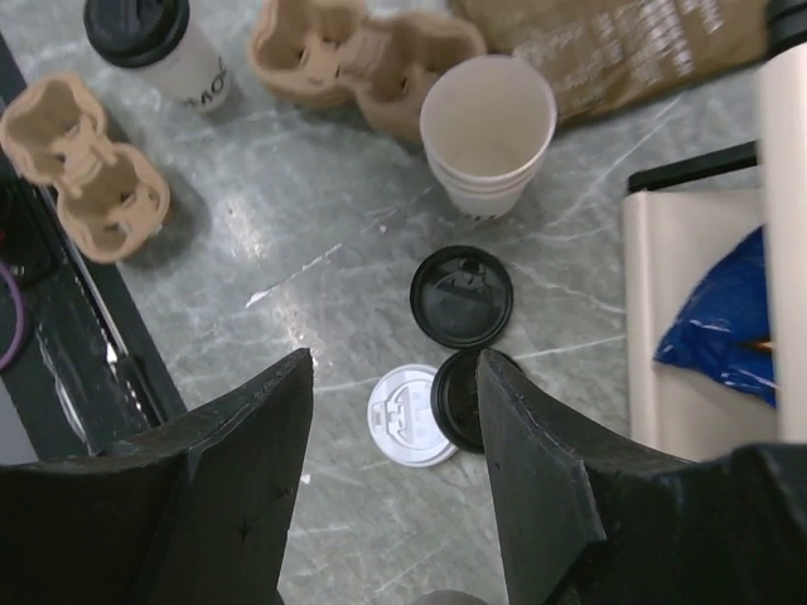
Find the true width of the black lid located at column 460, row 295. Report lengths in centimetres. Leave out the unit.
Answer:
9.1
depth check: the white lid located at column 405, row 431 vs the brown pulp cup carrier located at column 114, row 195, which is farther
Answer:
brown pulp cup carrier
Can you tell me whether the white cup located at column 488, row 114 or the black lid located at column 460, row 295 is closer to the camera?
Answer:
white cup
